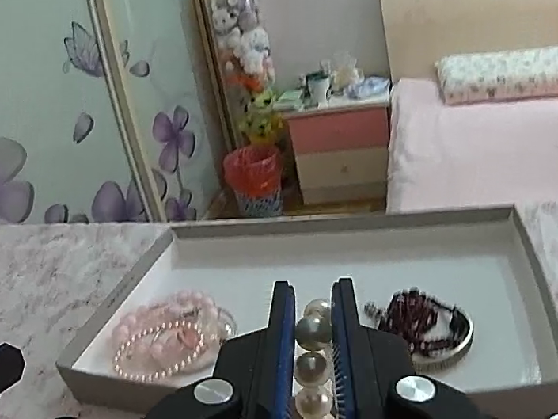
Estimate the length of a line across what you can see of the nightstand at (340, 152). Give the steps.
True span ≈ 48.2 cm
Edges: (335, 98), (345, 201)
Apparent span = √((345 − 335)² + (201 − 98)²) = 103 px
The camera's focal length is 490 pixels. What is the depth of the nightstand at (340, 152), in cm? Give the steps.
Distance from the camera = focal length × true span ÷ apparent span = 490 × 48.2 ÷ 103 = 229.3 cm
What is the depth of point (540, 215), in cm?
44.1
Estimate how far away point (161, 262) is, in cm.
45.3
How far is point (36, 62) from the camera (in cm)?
128.9
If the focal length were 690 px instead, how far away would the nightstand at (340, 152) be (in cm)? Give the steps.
Distance from the camera = focal length × true span ÷ apparent span = 690 × 48.2 ÷ 103 = 322.9 cm
